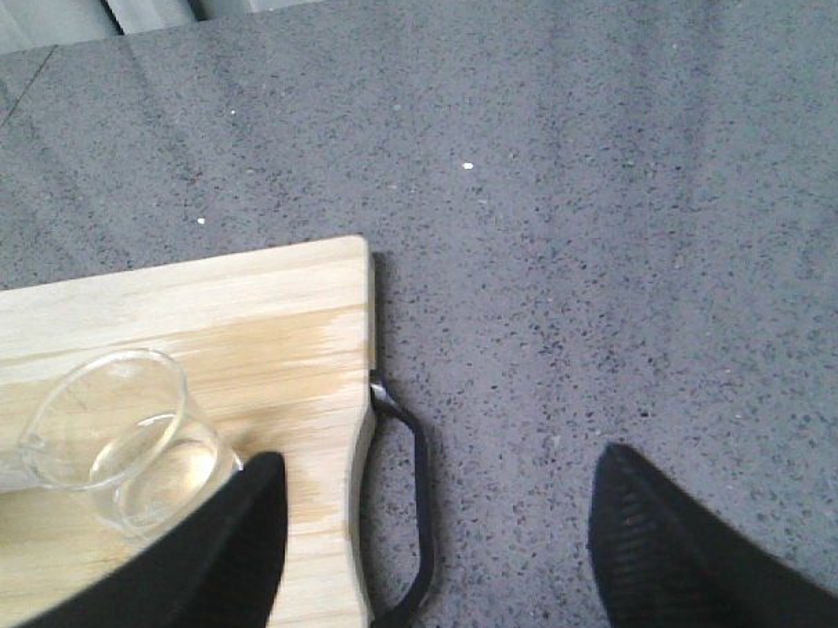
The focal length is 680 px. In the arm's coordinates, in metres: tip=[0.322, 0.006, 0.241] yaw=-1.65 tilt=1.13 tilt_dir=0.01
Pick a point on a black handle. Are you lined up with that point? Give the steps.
Black handle: pixel (389, 624)
Going straight down, the gripper lands: below the picture
Error right in the picture ≈ -0.041 m
Error up in the picture ≈ 0.018 m
Picture right, in the arm's axes = (cos(yaw), sin(yaw)) = (cos(-1.65), sin(-1.65)) = (-0.079, -0.997)
Picture up, in the arm's axes = (-sin(yaw), cos(yaw)) = (0.997, -0.079)
Move = error right × picture right + error up × picture up = -0.041 × (-0.079, -0.997) + 0.018 × (0.997, -0.079) = (0.021, 0.039) m
Target = tip + move = (0.322, 0.006) + (0.021, 0.039) = (0.343, 0.045) m
Length of the move = √(0.021² + 0.039²) = 0.044 m
Lined up (within 0.02 m)? 0.044 ≥ 0.02, so no
